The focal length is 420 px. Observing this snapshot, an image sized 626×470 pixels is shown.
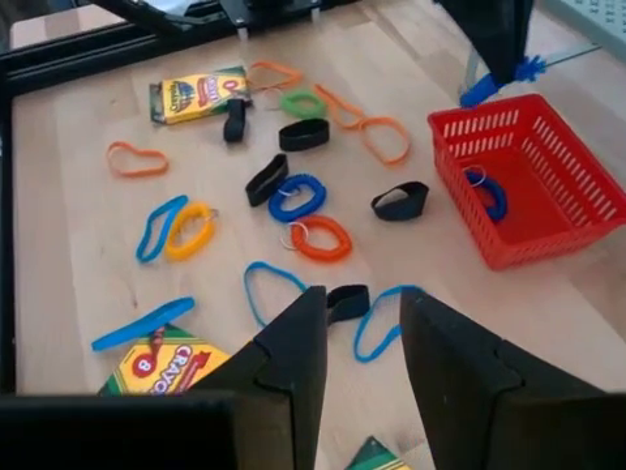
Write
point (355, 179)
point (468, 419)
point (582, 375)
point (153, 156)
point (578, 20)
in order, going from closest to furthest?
point (468, 419) < point (582, 375) < point (578, 20) < point (355, 179) < point (153, 156)

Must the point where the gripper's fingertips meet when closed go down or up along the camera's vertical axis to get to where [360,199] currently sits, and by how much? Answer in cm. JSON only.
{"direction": "up", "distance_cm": 5.2}

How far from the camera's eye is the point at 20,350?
0.339 m

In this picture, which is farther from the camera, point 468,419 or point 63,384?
point 63,384

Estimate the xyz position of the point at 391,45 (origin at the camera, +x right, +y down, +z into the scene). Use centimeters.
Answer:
(10.3, -24.7, 54.4)

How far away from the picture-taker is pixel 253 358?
0.067 meters

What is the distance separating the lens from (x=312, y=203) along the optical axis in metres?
0.391

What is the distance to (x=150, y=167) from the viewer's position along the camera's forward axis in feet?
1.456

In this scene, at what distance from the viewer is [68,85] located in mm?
539

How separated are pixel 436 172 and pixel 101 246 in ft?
1.058

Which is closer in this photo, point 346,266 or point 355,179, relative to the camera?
point 346,266

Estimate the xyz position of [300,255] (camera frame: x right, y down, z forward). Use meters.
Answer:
(-0.010, 0.017, 0.369)

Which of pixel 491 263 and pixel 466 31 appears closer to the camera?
pixel 466 31

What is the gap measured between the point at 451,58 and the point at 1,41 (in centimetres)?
56.8

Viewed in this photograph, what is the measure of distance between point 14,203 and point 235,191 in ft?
0.734

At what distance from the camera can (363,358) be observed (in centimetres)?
31.1

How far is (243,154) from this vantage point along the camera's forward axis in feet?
1.458

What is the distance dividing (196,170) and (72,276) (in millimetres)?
149

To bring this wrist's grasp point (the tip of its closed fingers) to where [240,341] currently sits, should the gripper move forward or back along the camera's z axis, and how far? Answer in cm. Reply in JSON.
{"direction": "forward", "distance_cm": 22.0}

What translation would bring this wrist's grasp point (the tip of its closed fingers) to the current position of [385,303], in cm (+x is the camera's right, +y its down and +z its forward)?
(4.3, 3.7, 22.8)

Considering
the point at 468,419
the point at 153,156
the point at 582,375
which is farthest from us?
the point at 153,156

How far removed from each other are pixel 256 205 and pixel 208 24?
1.010ft

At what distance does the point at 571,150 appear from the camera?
0.352m

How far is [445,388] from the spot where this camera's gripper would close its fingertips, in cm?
3.5

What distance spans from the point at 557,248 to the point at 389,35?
371 millimetres

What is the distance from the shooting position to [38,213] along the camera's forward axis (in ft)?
1.381

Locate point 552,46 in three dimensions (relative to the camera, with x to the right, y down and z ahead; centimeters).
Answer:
(30.3, -23.9, 51.9)
